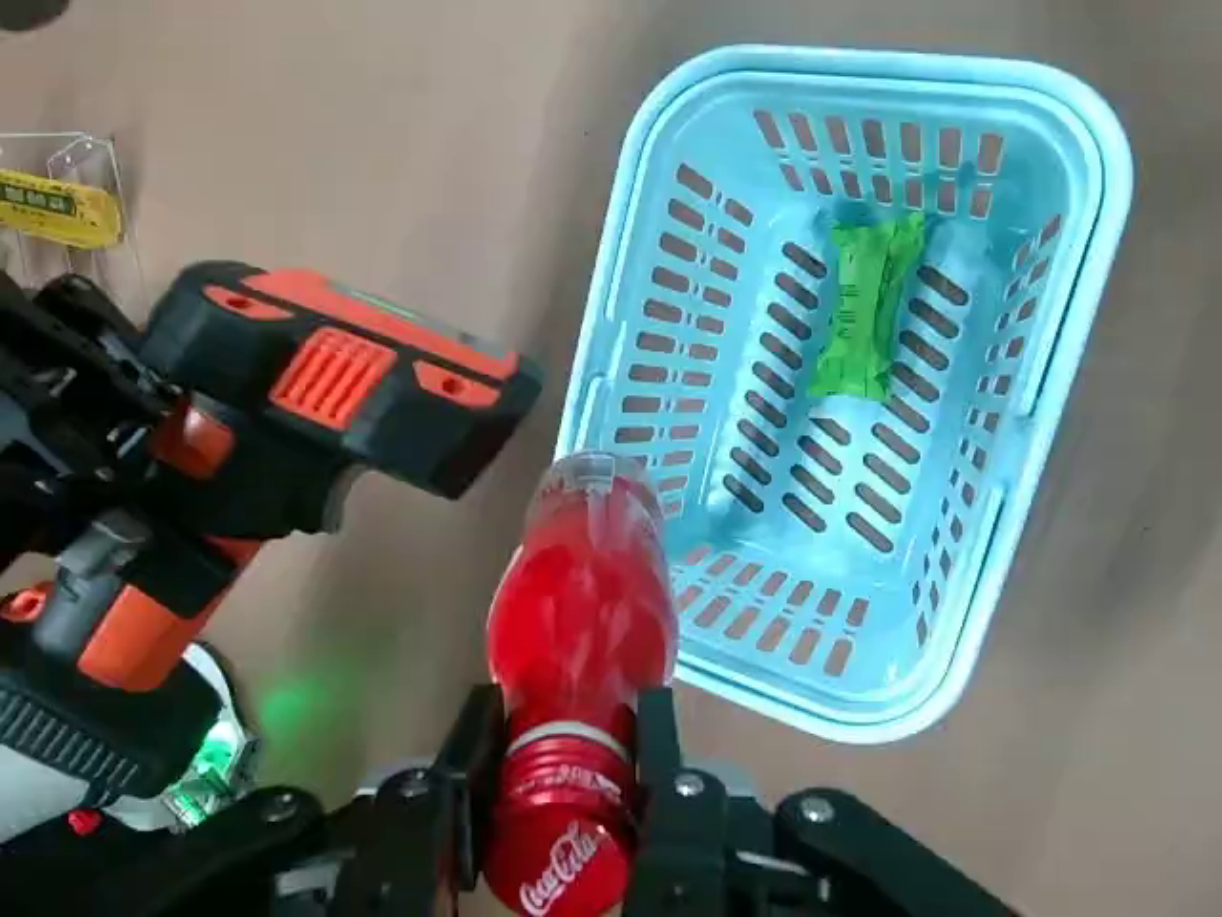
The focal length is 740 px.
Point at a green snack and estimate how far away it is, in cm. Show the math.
Pixel: (881, 253)
Endpoints: (853, 395), (880, 225)
Apparent size = √((880 − 853)² + (395 − 225)²) = 172 px
Actual size ≈ 11.1 cm
Depth = focal length × actual size ÷ apparent size = 740 × 11.1 ÷ 172 = 47.8 cm
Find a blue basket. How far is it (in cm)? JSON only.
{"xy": [842, 530], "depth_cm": 53.2}
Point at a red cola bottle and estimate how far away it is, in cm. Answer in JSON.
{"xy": [583, 629], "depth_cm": 16.2}
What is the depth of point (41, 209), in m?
0.781
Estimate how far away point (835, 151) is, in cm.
42.1
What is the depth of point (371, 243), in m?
0.701
